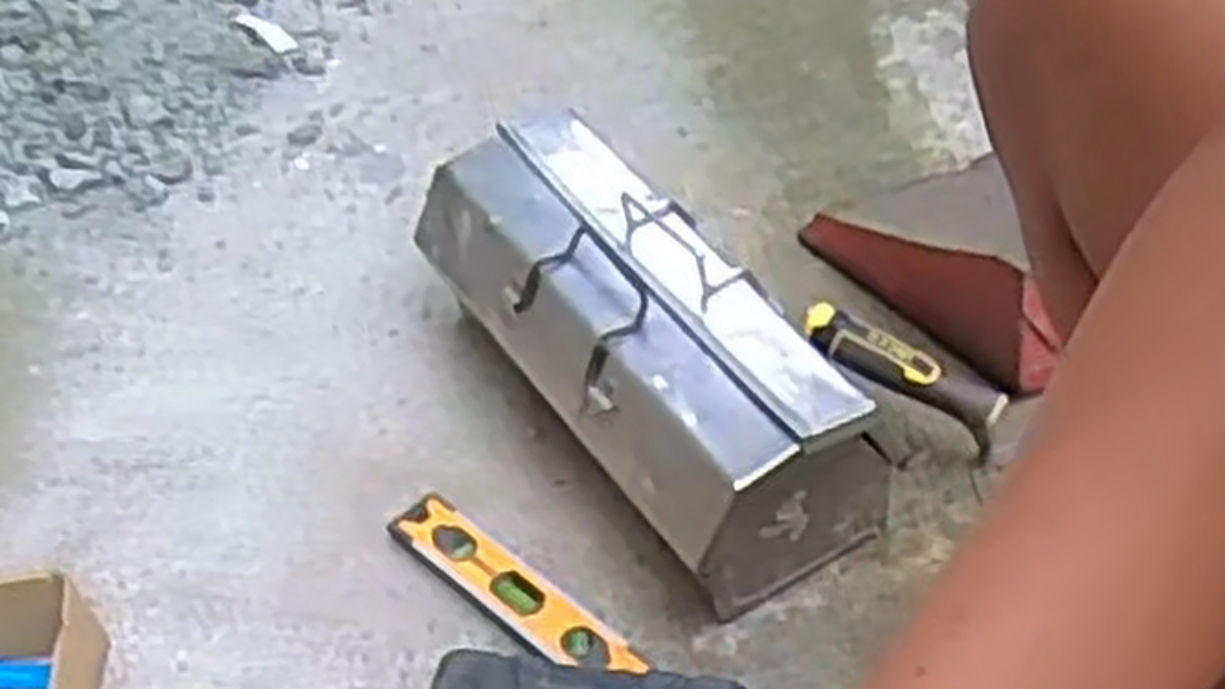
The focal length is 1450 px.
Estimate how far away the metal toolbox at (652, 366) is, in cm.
96.6
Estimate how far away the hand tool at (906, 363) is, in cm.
94.7
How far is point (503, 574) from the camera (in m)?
0.921
